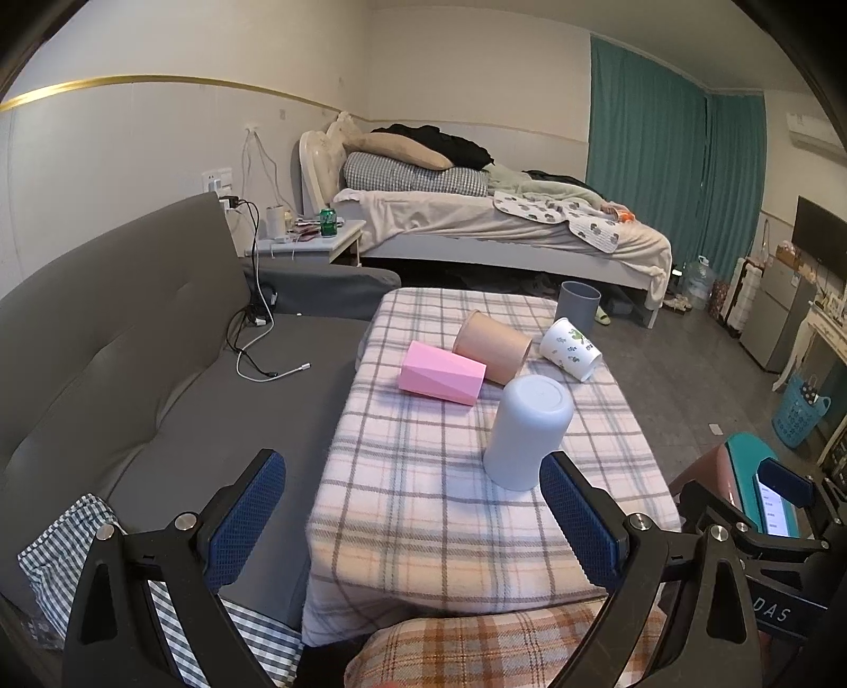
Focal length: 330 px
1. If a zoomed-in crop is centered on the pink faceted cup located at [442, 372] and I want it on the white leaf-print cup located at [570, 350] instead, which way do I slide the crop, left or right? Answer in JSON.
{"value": "right"}
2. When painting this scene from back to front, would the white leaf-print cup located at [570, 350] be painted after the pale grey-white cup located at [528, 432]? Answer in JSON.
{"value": "no"}
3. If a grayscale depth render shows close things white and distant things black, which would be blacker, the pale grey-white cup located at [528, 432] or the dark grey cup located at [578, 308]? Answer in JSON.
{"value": "the dark grey cup"}
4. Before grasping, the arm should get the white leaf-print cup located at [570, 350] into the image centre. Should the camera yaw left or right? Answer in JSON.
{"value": "right"}
